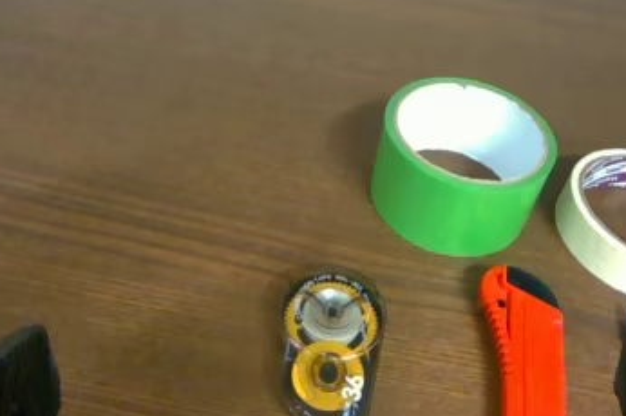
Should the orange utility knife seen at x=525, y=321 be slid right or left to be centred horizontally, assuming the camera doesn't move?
Left.

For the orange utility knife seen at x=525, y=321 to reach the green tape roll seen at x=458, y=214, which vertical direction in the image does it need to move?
Up.

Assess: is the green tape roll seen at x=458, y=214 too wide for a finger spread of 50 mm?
Yes.

